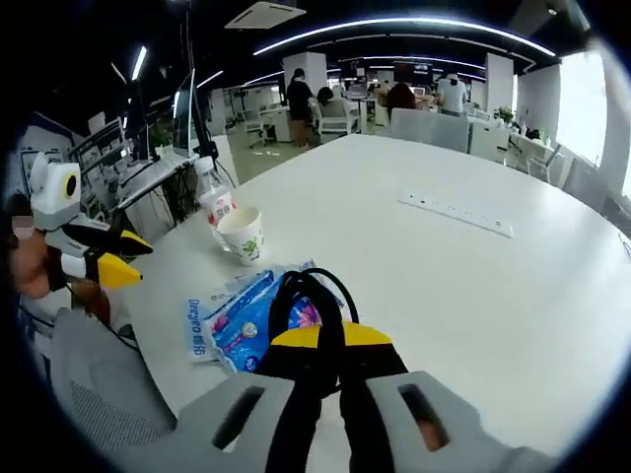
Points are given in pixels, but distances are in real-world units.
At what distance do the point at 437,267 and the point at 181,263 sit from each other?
46.9 cm

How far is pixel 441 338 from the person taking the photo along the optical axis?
0.658 feet

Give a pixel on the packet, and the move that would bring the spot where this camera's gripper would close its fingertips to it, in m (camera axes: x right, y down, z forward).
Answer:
(237, 315), offset (-0.115, 0.045, 0.087)

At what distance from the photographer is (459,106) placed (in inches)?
71.35

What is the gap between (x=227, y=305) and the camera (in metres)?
0.248

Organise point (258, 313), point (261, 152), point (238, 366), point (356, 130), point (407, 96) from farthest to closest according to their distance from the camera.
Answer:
1. point (261, 152)
2. point (356, 130)
3. point (407, 96)
4. point (258, 313)
5. point (238, 366)

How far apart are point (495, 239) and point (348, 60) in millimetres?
3866

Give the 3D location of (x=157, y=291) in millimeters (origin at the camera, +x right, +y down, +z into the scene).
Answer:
(-319, 115, 287)

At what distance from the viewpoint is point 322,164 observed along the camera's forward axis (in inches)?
27.01

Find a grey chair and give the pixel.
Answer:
(99, 394)

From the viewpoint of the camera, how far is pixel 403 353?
196mm

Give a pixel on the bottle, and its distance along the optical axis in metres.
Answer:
[212, 202], 0.297 metres

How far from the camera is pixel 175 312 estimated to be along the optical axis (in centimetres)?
25.2

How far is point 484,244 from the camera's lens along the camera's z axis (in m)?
0.313

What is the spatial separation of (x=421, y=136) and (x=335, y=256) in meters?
0.939

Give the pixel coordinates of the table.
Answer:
[513,296]

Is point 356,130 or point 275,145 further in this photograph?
point 275,145

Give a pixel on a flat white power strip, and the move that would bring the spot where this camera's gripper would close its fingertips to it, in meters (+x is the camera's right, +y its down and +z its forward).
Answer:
(455,214), offset (0.278, -0.092, 0.267)

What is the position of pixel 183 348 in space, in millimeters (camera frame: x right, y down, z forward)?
(-198, 164, 205)

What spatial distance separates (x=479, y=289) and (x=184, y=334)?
443 mm

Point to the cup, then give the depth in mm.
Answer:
(242, 234), 283 mm

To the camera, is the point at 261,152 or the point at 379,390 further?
the point at 261,152

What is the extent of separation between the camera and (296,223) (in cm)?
41.7
